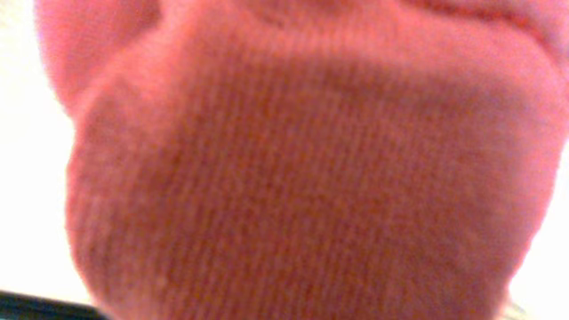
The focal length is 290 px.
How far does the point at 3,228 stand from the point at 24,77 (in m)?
0.14

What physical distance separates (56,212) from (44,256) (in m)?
0.06

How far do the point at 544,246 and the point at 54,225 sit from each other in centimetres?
37.4

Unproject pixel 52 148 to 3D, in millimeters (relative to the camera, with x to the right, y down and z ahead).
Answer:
(-146, -7, 178)

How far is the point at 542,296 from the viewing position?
259mm

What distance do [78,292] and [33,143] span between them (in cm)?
16.8

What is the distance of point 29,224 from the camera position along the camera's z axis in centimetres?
21.5

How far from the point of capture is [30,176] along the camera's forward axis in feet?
0.62

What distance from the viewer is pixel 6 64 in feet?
0.49

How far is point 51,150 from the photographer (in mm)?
179

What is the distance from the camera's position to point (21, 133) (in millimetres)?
172

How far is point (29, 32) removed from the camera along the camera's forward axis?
0.462ft

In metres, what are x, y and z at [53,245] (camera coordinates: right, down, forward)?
(-0.186, 0.068, 0.229)

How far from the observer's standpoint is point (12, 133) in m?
0.17

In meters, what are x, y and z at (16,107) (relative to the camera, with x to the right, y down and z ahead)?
(-0.154, -0.030, 0.163)

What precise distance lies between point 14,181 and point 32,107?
66 millimetres

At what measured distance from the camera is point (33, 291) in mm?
266
